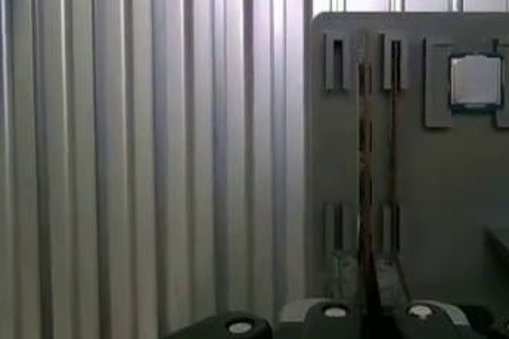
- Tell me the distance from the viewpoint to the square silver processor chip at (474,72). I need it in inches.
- 14.6 inches
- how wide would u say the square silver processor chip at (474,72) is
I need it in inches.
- 1.3 inches
